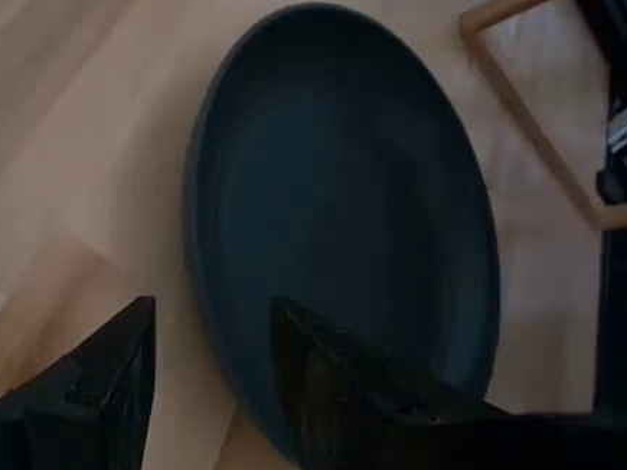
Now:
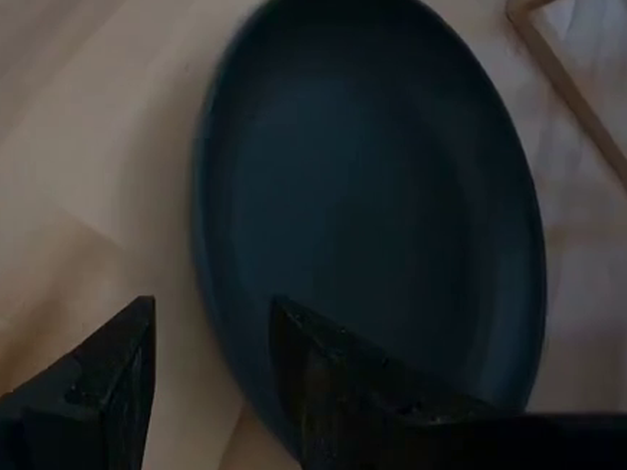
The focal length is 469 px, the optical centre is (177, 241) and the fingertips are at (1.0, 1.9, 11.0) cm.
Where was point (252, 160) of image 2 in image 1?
[238, 178]
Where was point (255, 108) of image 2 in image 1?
[240, 130]
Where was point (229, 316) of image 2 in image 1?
[221, 324]
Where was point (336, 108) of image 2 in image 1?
[312, 129]
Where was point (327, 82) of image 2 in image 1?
[304, 105]
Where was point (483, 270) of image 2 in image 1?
[445, 270]
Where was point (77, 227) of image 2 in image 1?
[76, 246]
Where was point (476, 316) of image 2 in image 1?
[440, 313]
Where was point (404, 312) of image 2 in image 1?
[377, 313]
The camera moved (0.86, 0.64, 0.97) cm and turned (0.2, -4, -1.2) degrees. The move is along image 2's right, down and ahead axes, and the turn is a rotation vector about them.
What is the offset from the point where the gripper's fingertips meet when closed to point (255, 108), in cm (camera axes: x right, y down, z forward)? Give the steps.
Same point in image 1: (240, 130)
Lens distortion: small
With the camera's turn undone = (240, 130) rotated by (-0.2, 4, 1.2) degrees = (276, 132)
Shift in y = 132 - 108 = 24 px
Pixels from centre = 132 - 241 = -109 px
Depth = (focal length * move down - pixels from centre * move ahead) / shift = (469 * 0.64 - (-109) * 0.97) / 24 = (300.16 - (-105.73)) / 24 = 405.89 / 24 = 16.9 cm
Right of the camera = (x - centre x) * depth / focal length = (255 - 177) * 16.9 / 469 = 2.8 cm
Down from the camera = (y - centre y) * depth / focal length = (108 - 241) * 16.9 / 469 = -4.8 cm
Offset = (right, down, depth) - fingertips = (2.8, -4.8, 16.9) - (1.0, 1.9, 11.0) = (1.8, -6.7, 5.9) cm
Between the fingers? no
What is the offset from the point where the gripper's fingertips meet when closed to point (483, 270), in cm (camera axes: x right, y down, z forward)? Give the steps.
Same point in image 1: (445, 270)
Lens distortion: small
With the camera's turn undone = (445, 270) rotated by (-0.2, 4, 1.2) degrees = (490, 279)
Shift in y = 279 - 270 = 9 px, too small to triangulate
Depth by eye: about 21.9 cm
Right of the camera: about 14.5 cm
Down from the camera: about 1.3 cm
Offset = (right, down, depth) - fingertips = (14.5, 1.3, 21.9) - (1.0, 1.9, 11.0) = (13.5, -0.6, 10.9) cm
Between the fingers? no
